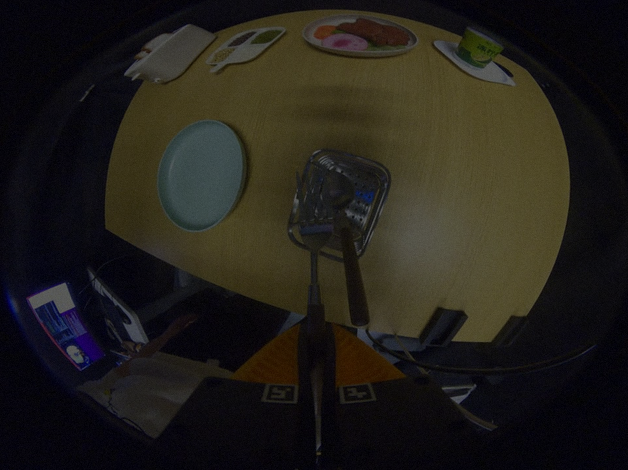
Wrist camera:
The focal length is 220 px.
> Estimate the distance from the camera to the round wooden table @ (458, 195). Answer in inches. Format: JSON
{"value_in": 9.5}
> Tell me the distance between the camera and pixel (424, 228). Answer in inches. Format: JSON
{"value_in": 10.2}
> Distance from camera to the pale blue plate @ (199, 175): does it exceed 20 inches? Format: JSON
{"value": false}
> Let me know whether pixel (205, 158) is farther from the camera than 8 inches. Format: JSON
{"value": true}
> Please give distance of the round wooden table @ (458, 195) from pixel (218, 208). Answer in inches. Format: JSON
{"value_in": 14.0}
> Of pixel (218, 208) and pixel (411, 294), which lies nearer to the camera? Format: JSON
{"value": "pixel (411, 294)"}
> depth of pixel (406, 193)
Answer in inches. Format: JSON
{"value_in": 10.2}
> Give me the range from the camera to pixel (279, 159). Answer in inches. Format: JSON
{"value_in": 11.4}
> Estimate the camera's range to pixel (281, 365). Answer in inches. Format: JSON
{"value_in": 3.3}
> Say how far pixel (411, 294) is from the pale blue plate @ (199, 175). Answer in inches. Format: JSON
{"value_in": 15.8}
